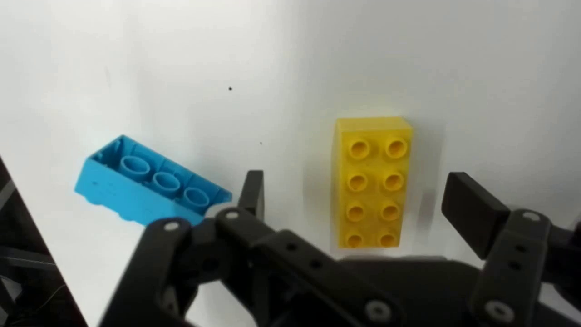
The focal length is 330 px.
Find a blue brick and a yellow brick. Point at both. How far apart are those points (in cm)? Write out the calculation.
Blue brick: pixel (136, 193), depth ≈ 14.9 cm
Yellow brick: pixel (373, 186), depth ≈ 15.6 cm
Gap in the image plane ≈ 10.8 cm
Depth gap = 15.6 − 14.9 = 0.7 cm
Total distance = √(gap in the image plane² + depth gap²) = √(10.8² + 0.7²) = 10.8 cm
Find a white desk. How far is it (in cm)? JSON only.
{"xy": [286, 114], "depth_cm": 16.5}
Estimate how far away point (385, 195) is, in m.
0.16
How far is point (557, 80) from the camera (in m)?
0.15
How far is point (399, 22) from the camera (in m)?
0.15
